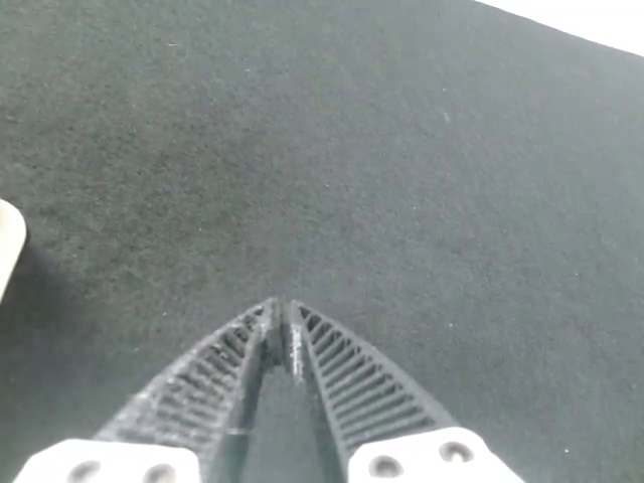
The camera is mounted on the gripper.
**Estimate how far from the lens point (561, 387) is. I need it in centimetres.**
It's 23.1 centimetres away.

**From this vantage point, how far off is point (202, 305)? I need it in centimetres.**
The depth is 18.3 centimetres.

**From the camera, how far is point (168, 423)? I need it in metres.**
0.087 metres from the camera.

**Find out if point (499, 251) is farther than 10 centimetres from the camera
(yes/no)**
Yes.

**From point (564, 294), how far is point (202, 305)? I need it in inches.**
Somewhere around 8.0 inches.

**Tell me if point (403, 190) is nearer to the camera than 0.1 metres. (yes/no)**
No.

